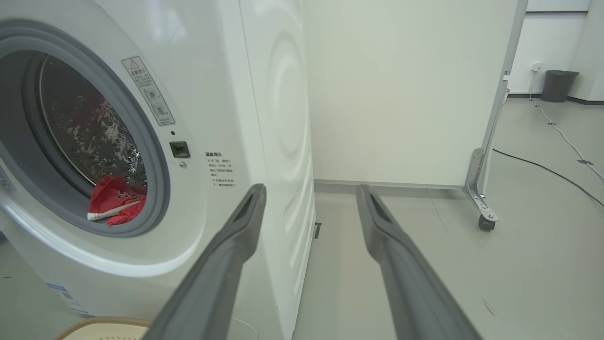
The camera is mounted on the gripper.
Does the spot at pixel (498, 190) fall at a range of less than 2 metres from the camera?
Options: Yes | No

Yes

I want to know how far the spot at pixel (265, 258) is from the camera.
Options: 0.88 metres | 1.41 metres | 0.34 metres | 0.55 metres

0.34 metres

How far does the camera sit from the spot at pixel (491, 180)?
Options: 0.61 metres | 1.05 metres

1.05 metres

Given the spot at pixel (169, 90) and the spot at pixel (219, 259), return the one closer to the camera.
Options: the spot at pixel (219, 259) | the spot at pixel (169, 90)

the spot at pixel (219, 259)

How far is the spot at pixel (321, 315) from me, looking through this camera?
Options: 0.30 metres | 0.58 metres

0.58 metres

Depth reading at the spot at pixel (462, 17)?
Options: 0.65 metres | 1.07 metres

0.65 metres

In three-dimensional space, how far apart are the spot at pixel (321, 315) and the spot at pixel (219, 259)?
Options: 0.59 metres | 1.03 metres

0.59 metres

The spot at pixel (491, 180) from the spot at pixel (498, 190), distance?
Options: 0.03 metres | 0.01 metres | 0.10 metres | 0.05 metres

0.10 metres

